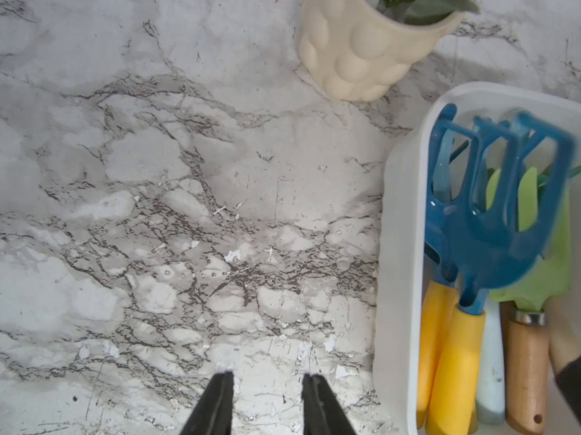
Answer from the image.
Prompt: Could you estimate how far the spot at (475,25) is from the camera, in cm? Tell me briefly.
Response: Looking through the camera, the spot at (475,25) is about 29.0cm away.

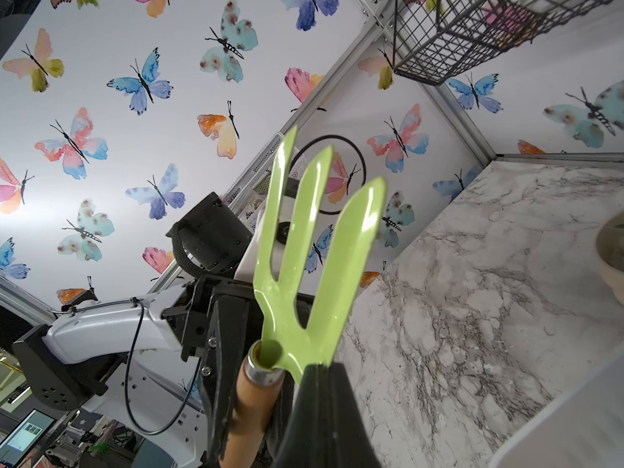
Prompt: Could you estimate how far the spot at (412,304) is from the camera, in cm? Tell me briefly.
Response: Looking through the camera, the spot at (412,304) is about 50.6cm away.

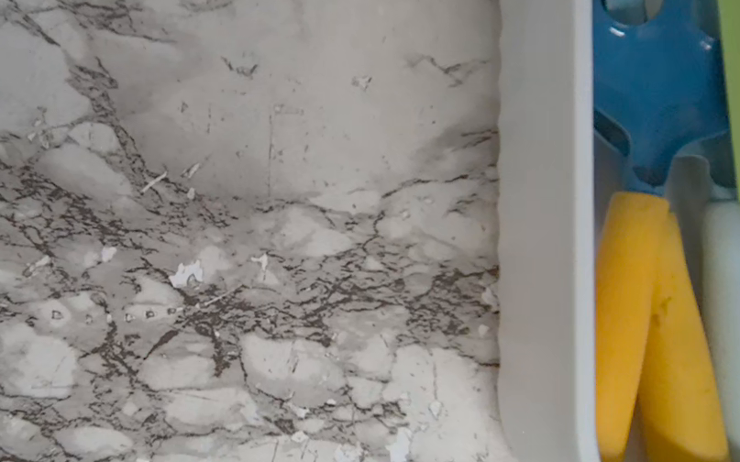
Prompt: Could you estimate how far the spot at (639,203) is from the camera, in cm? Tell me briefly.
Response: Looking through the camera, the spot at (639,203) is about 24.5cm away.

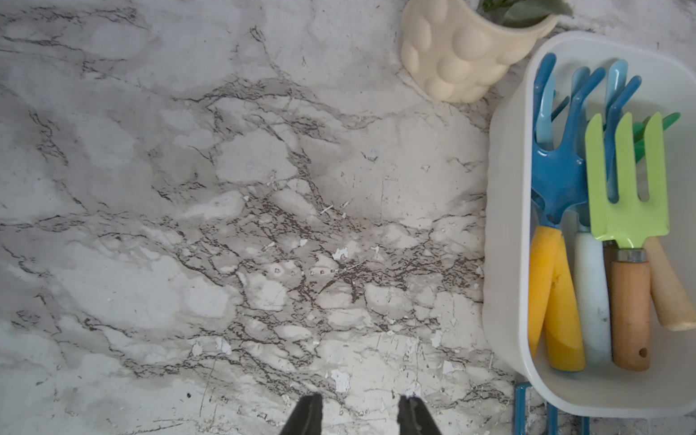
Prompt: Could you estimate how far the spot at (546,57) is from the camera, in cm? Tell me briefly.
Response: Looking through the camera, the spot at (546,57) is about 21.8cm away.

